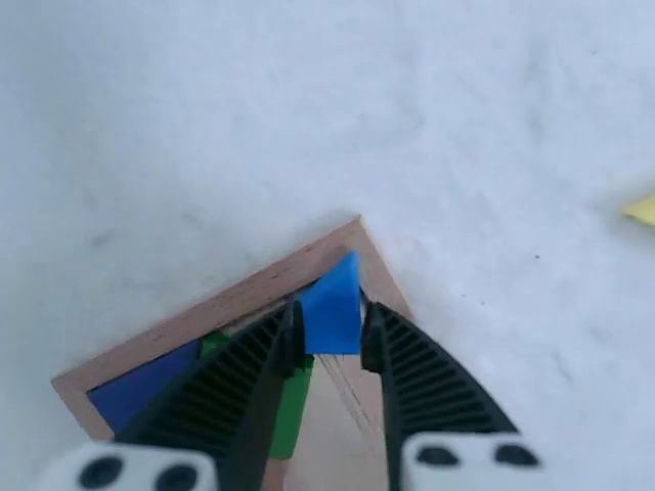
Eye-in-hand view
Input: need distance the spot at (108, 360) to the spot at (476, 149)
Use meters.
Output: About 0.133 m apart.
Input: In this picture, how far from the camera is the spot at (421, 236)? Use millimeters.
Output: Close to 133 mm.
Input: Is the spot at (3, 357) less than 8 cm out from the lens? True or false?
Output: False
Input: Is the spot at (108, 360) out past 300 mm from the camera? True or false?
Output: False
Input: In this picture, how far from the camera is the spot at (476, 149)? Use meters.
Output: Roughly 0.124 m from the viewpoint.
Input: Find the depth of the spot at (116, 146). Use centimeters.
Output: The depth is 13.8 cm.
